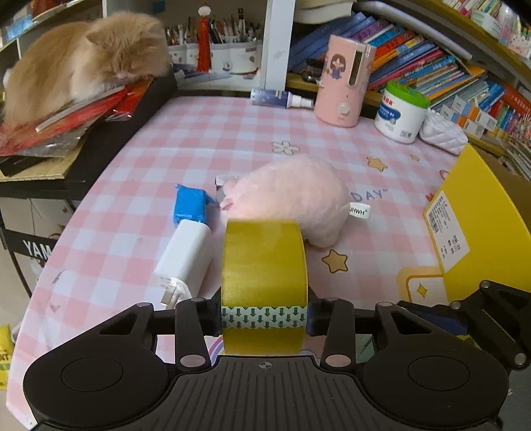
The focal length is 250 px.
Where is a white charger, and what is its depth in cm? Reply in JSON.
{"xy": [186, 259], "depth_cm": 16.6}
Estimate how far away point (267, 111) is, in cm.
42.3
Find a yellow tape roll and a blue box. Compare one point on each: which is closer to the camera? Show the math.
Yellow tape roll: pixel (264, 265), depth ≈ 12.1 cm
Blue box: pixel (191, 207), depth ≈ 22.2 cm
Comparison: 12.1 < 22.2
Closer to the camera: yellow tape roll
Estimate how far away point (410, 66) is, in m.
0.426
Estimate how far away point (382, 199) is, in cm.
29.4
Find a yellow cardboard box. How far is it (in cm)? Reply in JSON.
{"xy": [478, 225], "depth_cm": 17.7}
